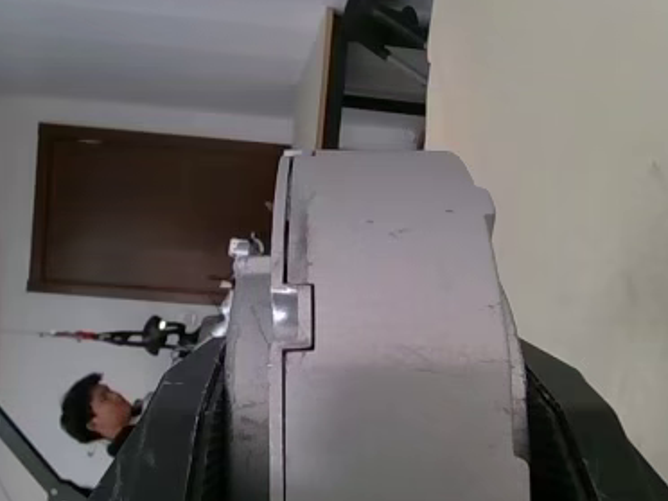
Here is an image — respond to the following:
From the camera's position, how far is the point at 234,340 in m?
0.081

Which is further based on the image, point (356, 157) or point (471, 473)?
point (356, 157)

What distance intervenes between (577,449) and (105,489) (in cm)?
4.6

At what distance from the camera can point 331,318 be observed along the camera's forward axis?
0.074m

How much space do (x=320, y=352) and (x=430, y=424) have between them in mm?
13

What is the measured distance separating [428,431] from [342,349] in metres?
0.012

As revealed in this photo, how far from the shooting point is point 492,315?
0.247 ft

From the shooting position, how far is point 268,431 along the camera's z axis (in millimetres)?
75

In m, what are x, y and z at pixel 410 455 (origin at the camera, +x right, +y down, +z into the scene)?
(0.007, 0.020, 0.069)

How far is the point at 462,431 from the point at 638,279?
0.234 m

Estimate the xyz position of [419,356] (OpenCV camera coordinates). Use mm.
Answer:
(9, 11, 72)

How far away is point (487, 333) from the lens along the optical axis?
7.4 centimetres

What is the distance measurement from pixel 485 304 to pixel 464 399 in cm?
1.1

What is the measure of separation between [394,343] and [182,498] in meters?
0.026

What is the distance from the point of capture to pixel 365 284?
0.077 m

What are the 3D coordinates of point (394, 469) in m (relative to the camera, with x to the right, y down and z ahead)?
(0.006, 0.021, 0.069)

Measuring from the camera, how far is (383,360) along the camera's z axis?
72 mm

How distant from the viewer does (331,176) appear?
3.56 inches

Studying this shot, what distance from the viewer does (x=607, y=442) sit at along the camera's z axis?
73mm
